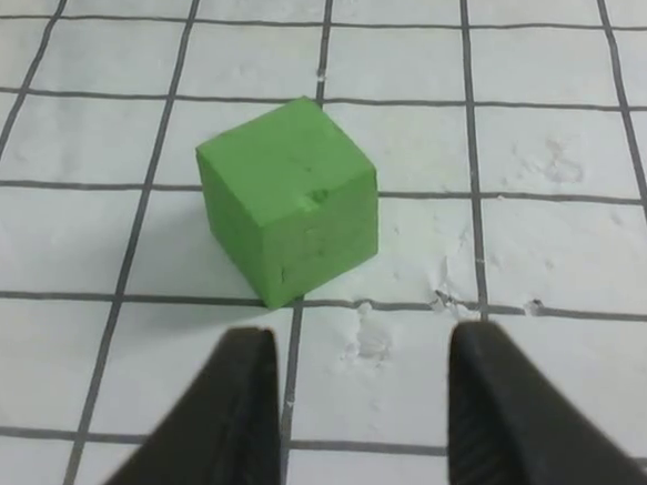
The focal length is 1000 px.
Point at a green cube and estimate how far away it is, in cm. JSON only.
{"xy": [290, 200], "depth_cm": 22.9}
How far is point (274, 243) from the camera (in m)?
0.229
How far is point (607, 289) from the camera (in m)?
0.248
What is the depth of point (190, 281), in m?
0.255
